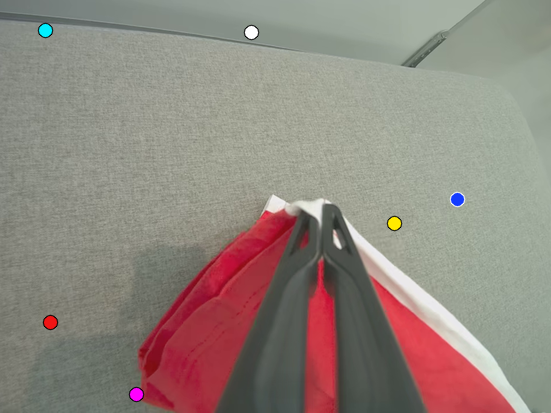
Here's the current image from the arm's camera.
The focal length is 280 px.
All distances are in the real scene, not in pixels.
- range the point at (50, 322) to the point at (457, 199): 35.3 cm
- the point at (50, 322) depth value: 15.5 cm
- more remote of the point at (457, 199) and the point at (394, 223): The point at (457, 199)
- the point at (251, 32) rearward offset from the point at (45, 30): 30.9 cm
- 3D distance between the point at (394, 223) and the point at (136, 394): 22.0 cm
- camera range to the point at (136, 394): 15.9 cm
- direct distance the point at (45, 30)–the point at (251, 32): 38.5 cm
